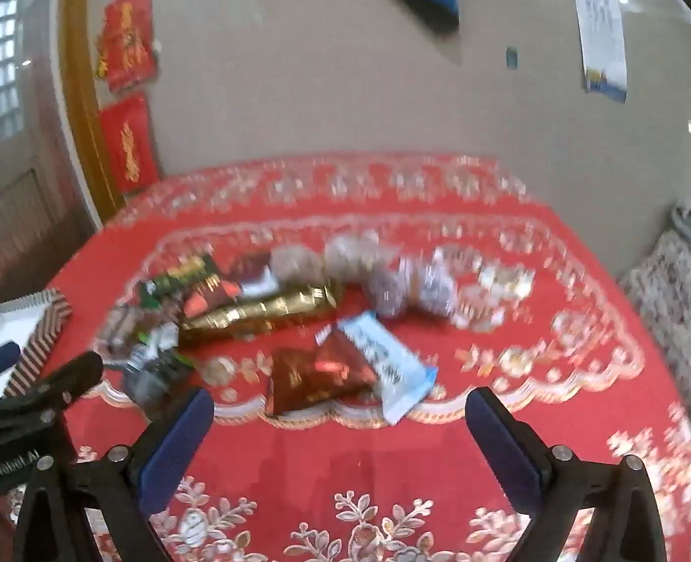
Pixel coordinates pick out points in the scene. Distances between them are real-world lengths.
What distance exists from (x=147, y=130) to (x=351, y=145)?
0.507 metres

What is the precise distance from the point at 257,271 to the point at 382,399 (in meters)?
0.165

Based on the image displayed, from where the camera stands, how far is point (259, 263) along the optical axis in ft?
0.969

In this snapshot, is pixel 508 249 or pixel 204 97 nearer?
pixel 508 249

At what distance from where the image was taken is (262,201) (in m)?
0.462

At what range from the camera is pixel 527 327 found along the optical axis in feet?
0.788

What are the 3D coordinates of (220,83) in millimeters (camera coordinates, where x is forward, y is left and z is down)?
(538, 274, -450)

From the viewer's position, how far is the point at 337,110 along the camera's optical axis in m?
0.593

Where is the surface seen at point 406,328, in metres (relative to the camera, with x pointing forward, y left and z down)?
(0.248, -0.051, 0.039)

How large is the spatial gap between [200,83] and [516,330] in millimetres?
753

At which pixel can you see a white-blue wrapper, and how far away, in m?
(389, 361), 0.197 m

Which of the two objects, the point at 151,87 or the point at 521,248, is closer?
the point at 521,248

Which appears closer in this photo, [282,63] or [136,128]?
[282,63]

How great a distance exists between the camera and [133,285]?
311mm

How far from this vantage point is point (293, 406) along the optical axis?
187 mm

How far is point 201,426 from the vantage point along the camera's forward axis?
0.091 metres

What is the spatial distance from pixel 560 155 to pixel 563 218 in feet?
0.633

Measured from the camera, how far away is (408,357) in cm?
19.8
